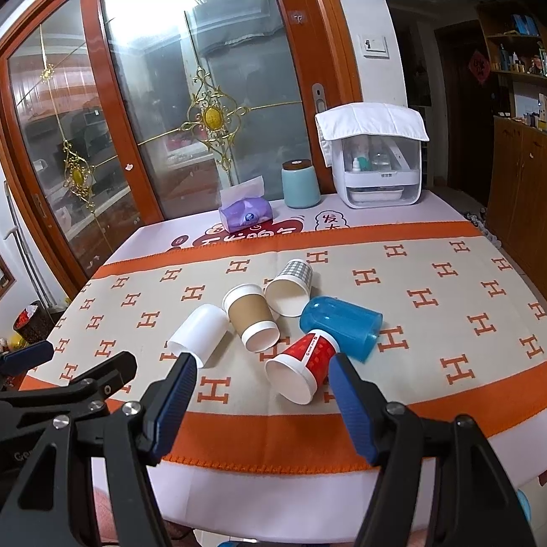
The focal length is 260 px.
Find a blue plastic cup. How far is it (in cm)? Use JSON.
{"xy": [340, 322], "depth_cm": 32.4}
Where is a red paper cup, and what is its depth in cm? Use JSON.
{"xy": [302, 366], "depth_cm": 27.0}
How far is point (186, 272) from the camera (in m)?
0.593
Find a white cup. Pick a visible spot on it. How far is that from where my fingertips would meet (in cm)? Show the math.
Where the fingertips would meet: pixel (264, 360), depth ≈ 12.9 cm
White cup: pixel (201, 335), depth ≈ 36.5 cm
Forward = object depth − fingertip depth = 36.5 − 12.9 = 23.6 cm
Right of the fingertips ≈ -9.0 cm
Down from the fingertips ≈ 3.0 cm
Total distance = √(forward² + right² + down²) = √(23.6² + (-9.0)² + 3.0²) = 25.4 cm
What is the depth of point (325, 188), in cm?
80.9
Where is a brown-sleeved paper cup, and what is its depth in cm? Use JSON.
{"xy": [251, 318], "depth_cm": 35.6}
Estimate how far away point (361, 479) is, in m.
0.207
